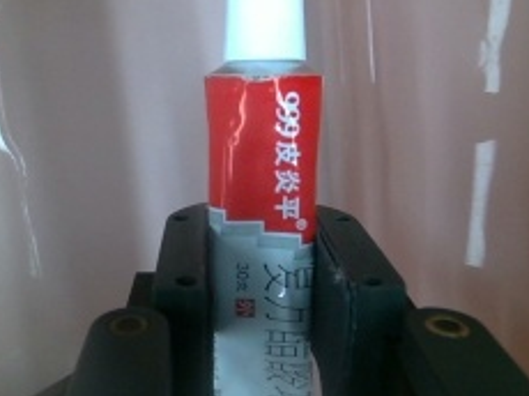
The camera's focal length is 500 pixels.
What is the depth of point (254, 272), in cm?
9.0
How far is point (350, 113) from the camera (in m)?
0.170
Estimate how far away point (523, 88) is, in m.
0.166
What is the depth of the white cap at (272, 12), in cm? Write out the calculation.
Actual size ≈ 1.3 cm
Opposite edges: (228, 12), (302, 12)
Size in the image = 302 - 228 = 74 px
Depth = focal length × actual size / size in the image = 500 × 1.3 / 74 = 8.8 cm
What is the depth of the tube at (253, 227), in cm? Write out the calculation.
Actual size ≈ 1.9 cm
Opposite edges: (210, 227), (313, 229)
Size in the image = √((313 - 210)² + (229 - 227)²) = 103 px
Depth = focal length × actual size / size in the image = 500 × 1.9 / 103 = 9.2 cm
